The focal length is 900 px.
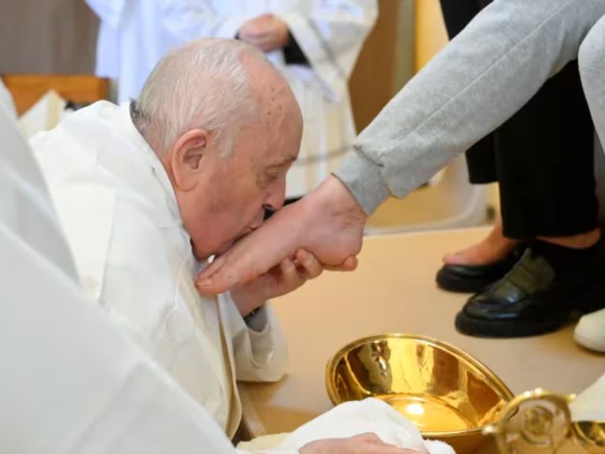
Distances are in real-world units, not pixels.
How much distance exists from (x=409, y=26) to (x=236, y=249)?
81.3 inches

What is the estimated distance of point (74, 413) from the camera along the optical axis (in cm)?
44

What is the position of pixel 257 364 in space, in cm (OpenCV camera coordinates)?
(-6, 18, 114)

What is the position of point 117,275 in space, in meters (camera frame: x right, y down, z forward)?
(-0.16, 0.04, 0.76)

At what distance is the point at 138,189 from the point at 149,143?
0.30ft

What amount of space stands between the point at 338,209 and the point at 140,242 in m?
0.33

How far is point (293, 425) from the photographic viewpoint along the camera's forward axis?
1.07m

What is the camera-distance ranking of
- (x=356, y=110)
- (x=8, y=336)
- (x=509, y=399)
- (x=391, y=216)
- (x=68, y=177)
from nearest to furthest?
(x=8, y=336) < (x=68, y=177) < (x=509, y=399) < (x=391, y=216) < (x=356, y=110)

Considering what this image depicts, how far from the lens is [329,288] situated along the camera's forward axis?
5.25ft

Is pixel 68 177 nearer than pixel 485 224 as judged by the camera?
Yes

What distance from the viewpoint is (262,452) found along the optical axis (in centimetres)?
69

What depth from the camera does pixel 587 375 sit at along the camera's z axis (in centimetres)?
120

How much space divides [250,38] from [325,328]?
938 mm

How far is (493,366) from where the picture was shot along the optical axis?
123cm

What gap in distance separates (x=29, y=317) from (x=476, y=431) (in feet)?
1.95

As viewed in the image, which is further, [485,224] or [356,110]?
[356,110]

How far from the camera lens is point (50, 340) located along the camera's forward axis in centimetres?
44

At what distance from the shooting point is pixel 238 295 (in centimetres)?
108

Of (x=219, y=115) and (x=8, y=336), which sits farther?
(x=219, y=115)

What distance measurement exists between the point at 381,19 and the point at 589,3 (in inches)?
73.1

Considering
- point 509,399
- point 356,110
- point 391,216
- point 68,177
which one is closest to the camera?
point 68,177

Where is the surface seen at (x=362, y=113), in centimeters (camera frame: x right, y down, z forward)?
(20, -38, 304)

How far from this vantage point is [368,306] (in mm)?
1506
